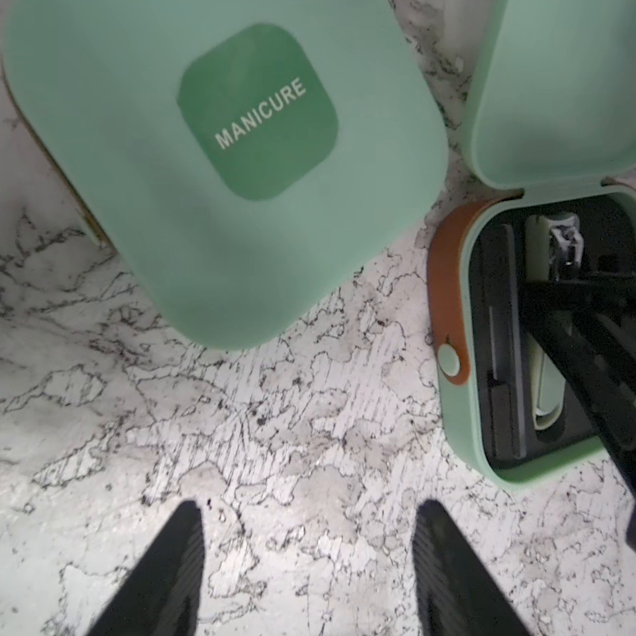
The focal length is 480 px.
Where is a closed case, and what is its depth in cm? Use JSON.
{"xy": [222, 118], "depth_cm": 12.7}
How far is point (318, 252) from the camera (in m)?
0.138
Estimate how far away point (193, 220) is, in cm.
12.5
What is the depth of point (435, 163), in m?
0.150
